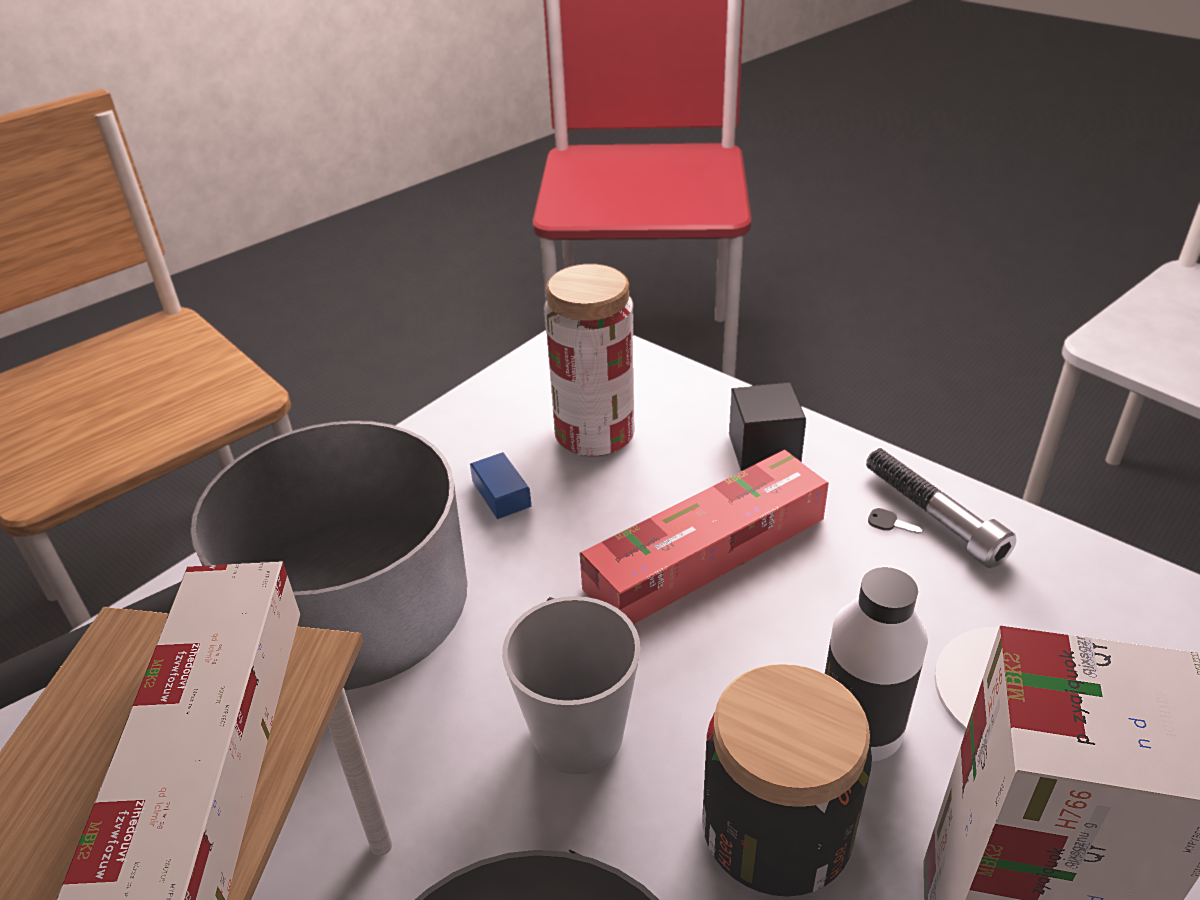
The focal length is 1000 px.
What's the distance to the block at (765, 423) from the camera position?
a) 20.0 cm
b) 39.5 cm
c) 78.1 cm
-> c
What is the true 3D distance from the jar at (591, 359) to the key at (889, 521)?
a) 49.7 cm
b) 25.7 cm
-> b
Is the jar at (591, 359) set back farther from the camera than pixel (153, 118)?
a) No
b) Yes
-> a
What's the depth of pixel (1158, 593) in this frame?
a) 32.8 cm
b) 146.9 cm
c) 69.4 cm
-> c
Depth of the key at (889, 521) from the viewer?
a) 46.8 cm
b) 75.6 cm
-> b
How far does pixel (334, 568) lie from the point of view of this shot?
a) 13.7 cm
b) 42.1 cm
c) 24.0 cm
d) 73.7 cm
-> d
